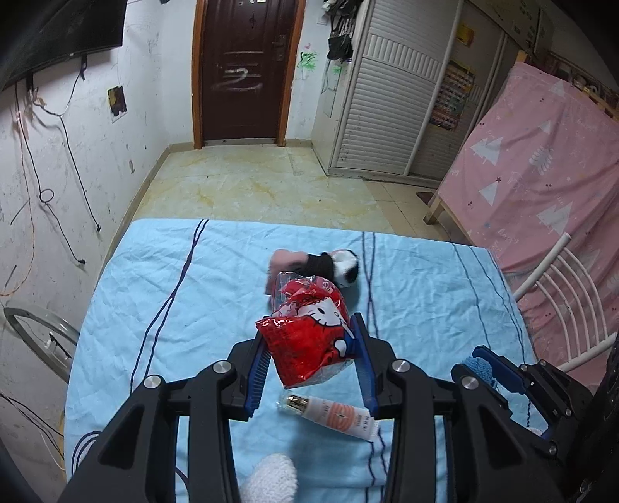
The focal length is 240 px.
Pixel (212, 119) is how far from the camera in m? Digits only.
1.81

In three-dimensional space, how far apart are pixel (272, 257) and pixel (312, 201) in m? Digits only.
1.47

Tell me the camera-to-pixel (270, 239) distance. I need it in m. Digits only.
0.28

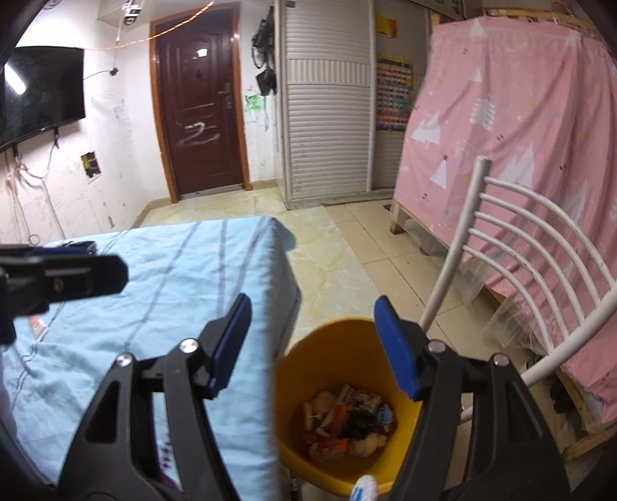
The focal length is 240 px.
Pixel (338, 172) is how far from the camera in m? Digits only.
1.93

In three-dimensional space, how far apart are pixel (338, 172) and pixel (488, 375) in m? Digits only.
1.98

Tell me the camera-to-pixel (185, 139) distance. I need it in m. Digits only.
1.98

